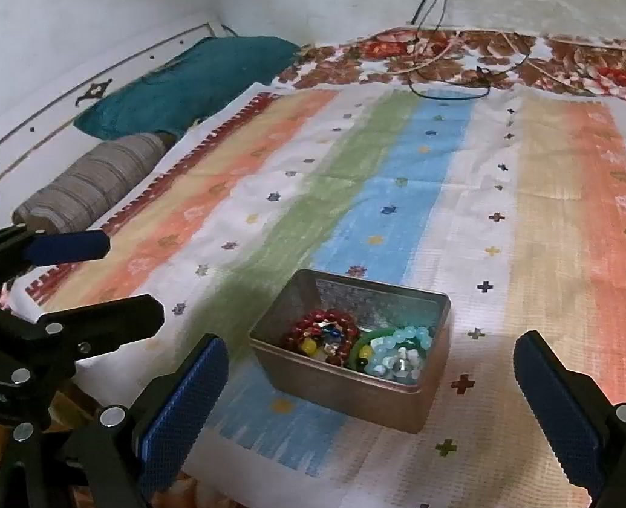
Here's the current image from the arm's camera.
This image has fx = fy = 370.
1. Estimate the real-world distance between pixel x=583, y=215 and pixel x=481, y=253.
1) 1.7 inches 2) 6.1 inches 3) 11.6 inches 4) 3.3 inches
2
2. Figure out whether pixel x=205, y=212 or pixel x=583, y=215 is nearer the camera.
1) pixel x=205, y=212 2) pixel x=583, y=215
2
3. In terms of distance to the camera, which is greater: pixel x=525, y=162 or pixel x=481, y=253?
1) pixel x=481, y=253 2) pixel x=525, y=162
2
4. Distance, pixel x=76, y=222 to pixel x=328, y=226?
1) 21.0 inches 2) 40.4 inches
1
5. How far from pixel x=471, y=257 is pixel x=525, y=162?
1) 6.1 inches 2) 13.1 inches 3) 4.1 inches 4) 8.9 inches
4
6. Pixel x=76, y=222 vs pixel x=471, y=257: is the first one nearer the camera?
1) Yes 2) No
2
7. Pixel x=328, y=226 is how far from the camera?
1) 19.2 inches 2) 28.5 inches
1
